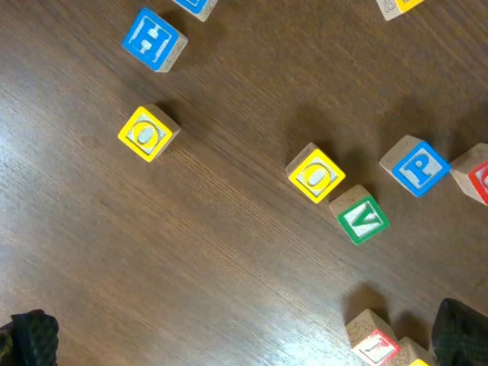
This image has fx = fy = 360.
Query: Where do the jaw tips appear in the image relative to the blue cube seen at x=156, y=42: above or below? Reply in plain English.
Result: In the image, the jaw tips are below the blue cube seen at x=156, y=42.
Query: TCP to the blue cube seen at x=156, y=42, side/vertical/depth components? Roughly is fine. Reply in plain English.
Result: Head 5 centimeters left, 6 centimeters up and 19 centimeters forward.
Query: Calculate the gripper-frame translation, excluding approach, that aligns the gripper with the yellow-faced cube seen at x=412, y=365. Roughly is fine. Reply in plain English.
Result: Needs 15 centimeters right and 19 centimeters down to point at the yellow-faced cube seen at x=412, y=365.
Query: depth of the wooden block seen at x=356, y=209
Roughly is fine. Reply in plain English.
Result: It's 27 centimeters away.
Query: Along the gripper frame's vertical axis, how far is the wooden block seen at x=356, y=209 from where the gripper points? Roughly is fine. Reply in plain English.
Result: The TCP, moving up or down in the gripper's own frame to center on the wooden block seen at x=356, y=209, needs to go 5 centimeters down.
